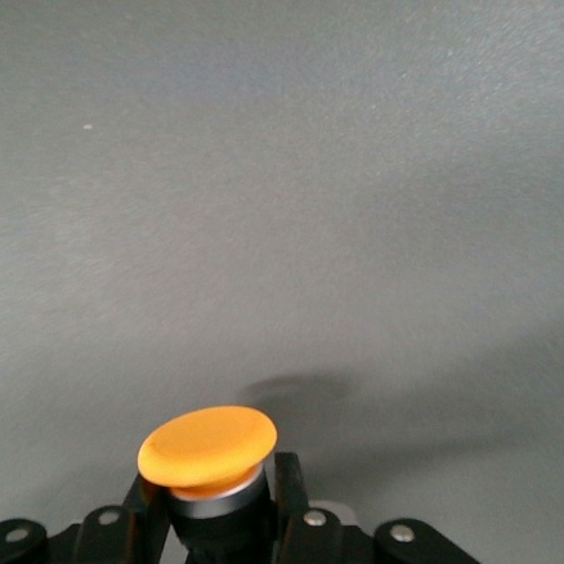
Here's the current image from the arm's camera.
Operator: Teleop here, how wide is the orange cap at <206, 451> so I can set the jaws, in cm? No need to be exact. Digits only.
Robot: 4
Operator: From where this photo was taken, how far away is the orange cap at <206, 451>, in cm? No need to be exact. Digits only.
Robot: 13
